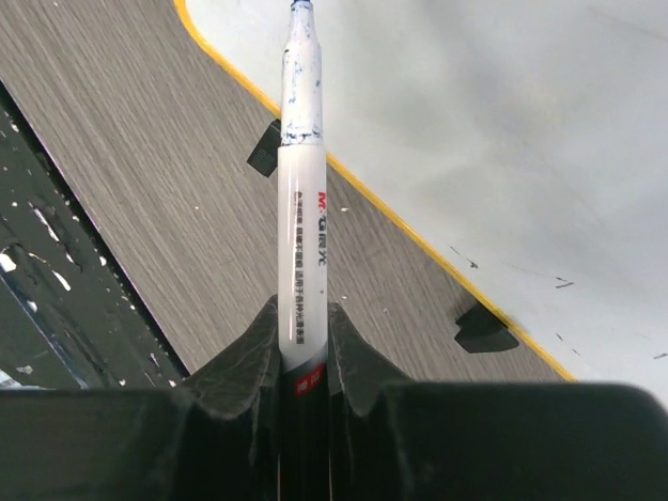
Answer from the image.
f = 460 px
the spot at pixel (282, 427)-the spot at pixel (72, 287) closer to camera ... The spot at pixel (282, 427)
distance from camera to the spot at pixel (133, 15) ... 8.4 in
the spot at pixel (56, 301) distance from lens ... 10.4 in
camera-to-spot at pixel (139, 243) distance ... 9.9 in
